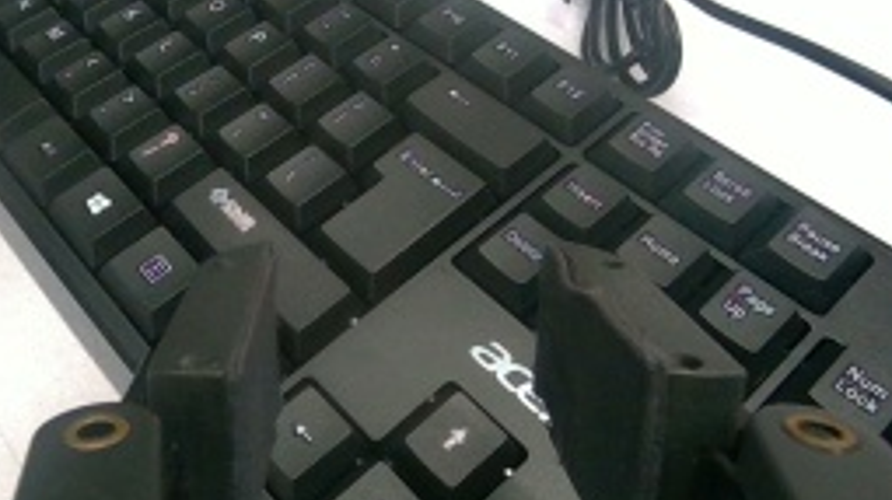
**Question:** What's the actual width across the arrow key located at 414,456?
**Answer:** 1.7 cm

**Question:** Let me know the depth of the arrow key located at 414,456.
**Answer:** 13.1 cm

